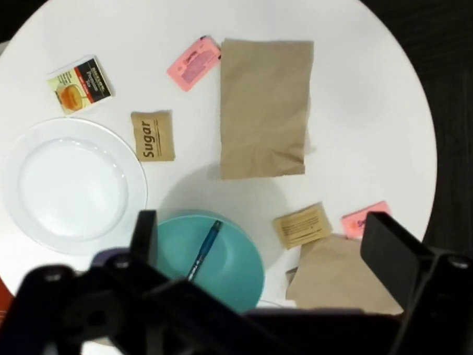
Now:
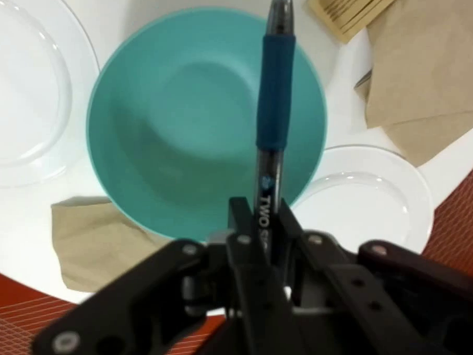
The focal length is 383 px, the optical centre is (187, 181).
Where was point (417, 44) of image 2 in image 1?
[326, 265]
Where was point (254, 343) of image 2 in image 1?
on the gripper
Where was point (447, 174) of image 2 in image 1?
hidden
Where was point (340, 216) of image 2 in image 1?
hidden
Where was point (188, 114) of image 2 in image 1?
[185, 252]
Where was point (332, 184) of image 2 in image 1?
hidden
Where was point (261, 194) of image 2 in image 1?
moved
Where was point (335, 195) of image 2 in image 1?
hidden
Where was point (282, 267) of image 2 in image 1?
on the gripper
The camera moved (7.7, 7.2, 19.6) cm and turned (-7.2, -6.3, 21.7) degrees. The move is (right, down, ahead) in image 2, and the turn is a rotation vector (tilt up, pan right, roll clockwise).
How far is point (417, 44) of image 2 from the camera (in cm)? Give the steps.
Same point in image 1: (326, 265)
Lens distortion: small
With the camera's turn undone = (326, 265) rotated by (7.2, 6.3, -21.7) degrees = (386, 152)
Disparity in y = 152 - 44 = 108 px
Pixels from centre = 152 - 181 = -29 px
Depth = (focal length * move down - pixels from centre * move ahead) / disparity = (383 * 7.2 - (-29) * 19.6) / 108 = (2757.6 - (-568.4)) / 108 = 3326 / 108 = 30.8 cm
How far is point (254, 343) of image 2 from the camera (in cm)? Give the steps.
Same point in image 1: it moves with the camera, so can't triangulate
Depth ≈ 7.5 cm
